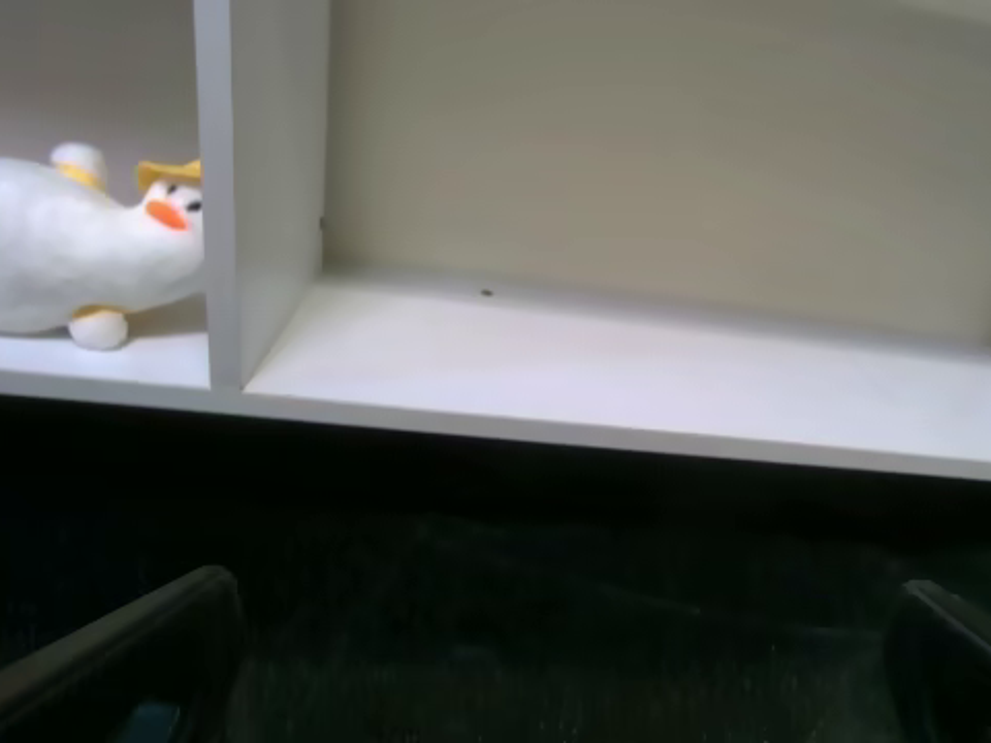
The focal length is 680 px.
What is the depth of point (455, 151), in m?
0.45
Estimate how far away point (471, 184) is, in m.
0.47
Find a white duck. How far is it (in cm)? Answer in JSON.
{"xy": [52, 259], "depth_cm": 29.2}
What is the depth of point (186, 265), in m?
0.31
